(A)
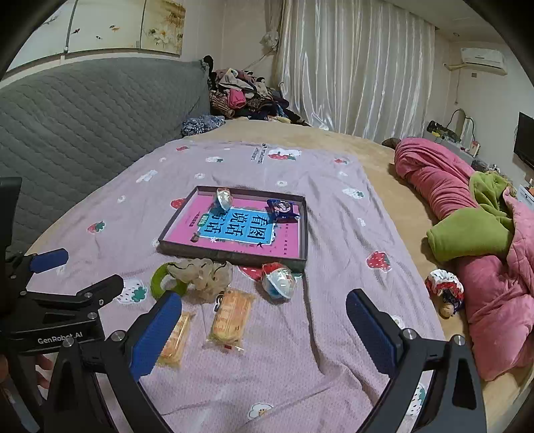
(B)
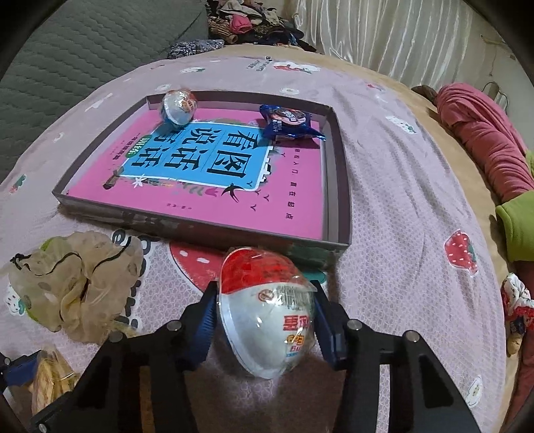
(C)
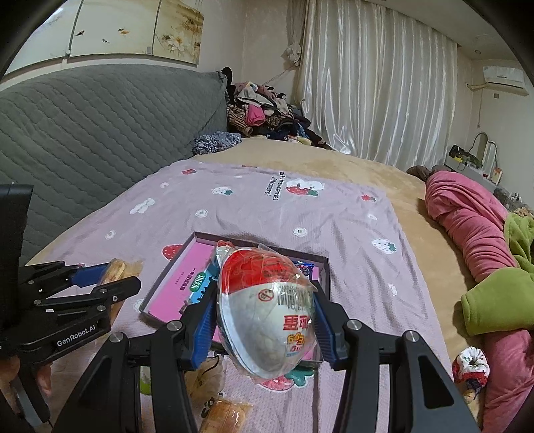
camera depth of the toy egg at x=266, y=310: 8.0cm.
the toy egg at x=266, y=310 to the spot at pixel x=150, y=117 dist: 106.5cm.
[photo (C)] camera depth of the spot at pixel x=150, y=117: 76.6cm.
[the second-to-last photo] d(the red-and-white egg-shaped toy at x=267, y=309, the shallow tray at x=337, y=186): 13.2cm.
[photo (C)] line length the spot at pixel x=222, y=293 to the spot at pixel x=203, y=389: 20.2cm.
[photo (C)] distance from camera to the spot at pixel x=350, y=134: 208.0cm.
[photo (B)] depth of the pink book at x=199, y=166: 19.2cm.
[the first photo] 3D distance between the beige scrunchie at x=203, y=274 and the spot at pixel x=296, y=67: 259.4cm.
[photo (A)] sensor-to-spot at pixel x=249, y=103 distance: 162.9cm.
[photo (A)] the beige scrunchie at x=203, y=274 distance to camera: 29.8cm.
